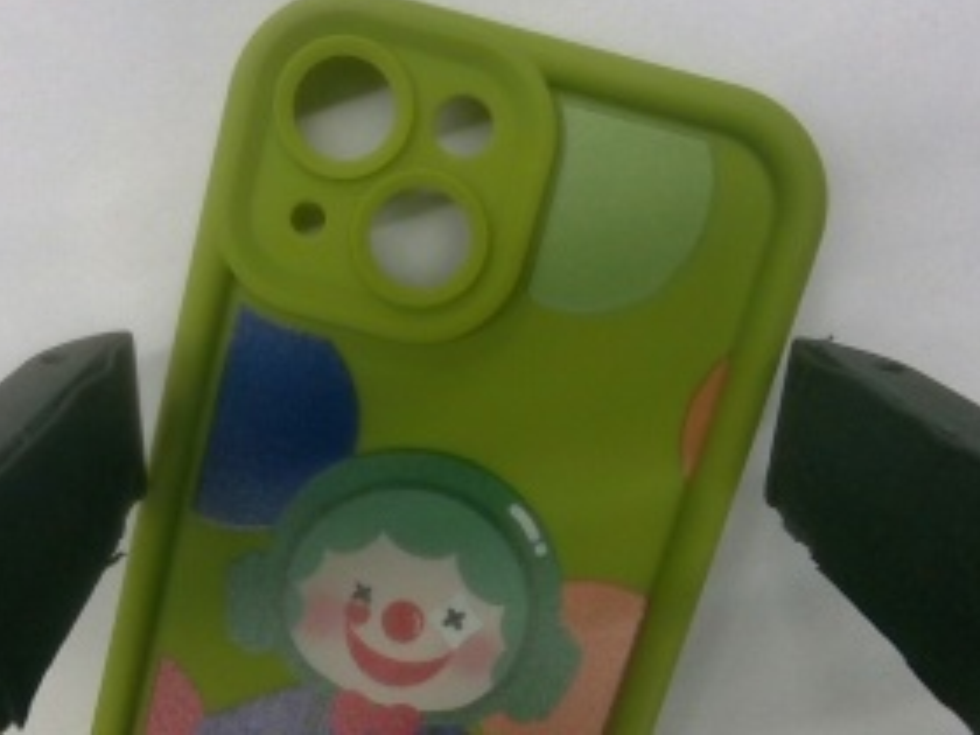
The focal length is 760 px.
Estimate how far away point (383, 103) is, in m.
0.101
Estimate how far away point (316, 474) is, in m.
0.103
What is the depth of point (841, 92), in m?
0.104
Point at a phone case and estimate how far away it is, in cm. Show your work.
Pixel: (512, 225)
Edges: (176, 349), (736, 474)
Size in the image = √((736 − 176)² + (474 − 349)²) = 574 px
Physical size ≈ 7.6 cm
Distance from the camera = focal length × physical size / size in the image = 760 × 7.6 / 574 = 10.1 cm
